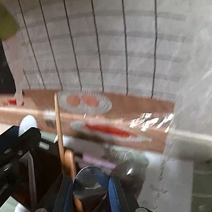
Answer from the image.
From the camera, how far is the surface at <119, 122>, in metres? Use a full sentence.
Looking through the camera, the surface at <119, 122> is about 0.304 m away.
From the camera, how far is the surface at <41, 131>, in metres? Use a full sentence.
Looking through the camera, the surface at <41, 131> is about 0.378 m away.
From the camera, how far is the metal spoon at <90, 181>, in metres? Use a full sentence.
Looking through the camera, the metal spoon at <90, 181> is about 0.123 m away.
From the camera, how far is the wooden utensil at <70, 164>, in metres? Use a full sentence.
Looking through the camera, the wooden utensil at <70, 164> is about 0.177 m away.
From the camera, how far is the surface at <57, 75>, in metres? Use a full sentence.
Looking through the camera, the surface at <57, 75> is about 0.286 m away.
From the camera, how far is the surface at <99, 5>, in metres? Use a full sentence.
Looking through the camera, the surface at <99, 5> is about 0.193 m away.
